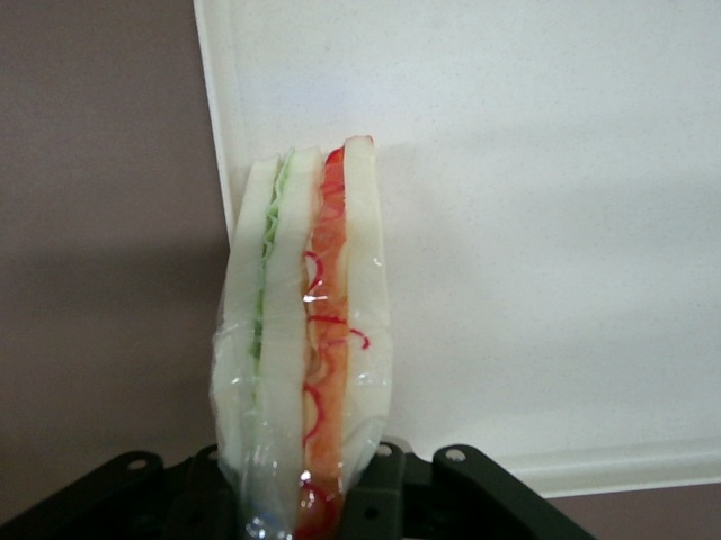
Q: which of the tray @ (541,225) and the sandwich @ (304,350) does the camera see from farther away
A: the tray
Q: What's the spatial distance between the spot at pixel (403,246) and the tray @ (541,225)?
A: ~6.3 centimeters
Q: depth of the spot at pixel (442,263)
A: ~20.1 centimeters
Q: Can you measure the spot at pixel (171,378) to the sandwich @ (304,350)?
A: ~12.0 centimeters
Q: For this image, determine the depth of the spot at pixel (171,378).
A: ~21.3 centimeters
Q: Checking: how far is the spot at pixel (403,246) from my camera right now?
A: ~19.9 centimeters
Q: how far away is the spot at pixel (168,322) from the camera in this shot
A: ~20.6 centimeters
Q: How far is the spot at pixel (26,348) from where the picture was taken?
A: ~20.7 centimeters
